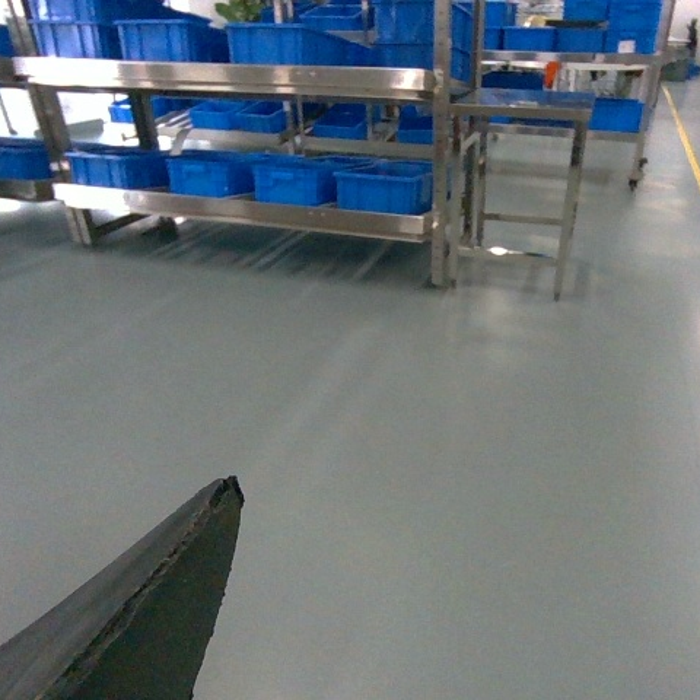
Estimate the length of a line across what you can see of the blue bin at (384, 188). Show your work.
Physical span: about 39.8 cm
Edge pixels: (337, 188), (432, 188)
Span in pixels = 432 - 337 = 95 px
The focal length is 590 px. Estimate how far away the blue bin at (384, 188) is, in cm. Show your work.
Distance from the camera = focal length * physical span / span in pixels = 590 * 39.8 / 95 = 247.2 cm
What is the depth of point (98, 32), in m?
2.457
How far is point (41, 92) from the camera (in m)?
2.681
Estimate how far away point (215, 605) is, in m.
0.090
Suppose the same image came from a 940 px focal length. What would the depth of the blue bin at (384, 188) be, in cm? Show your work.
Distance from the camera = focal length * physical span / span in pixels = 940 * 39.8 / 95 = 393.8 cm
